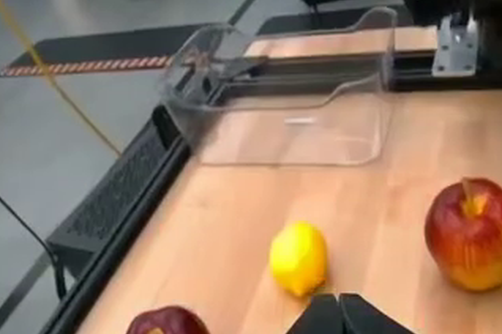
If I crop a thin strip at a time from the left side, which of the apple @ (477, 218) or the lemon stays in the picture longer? the apple
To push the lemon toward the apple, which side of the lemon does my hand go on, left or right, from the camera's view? left
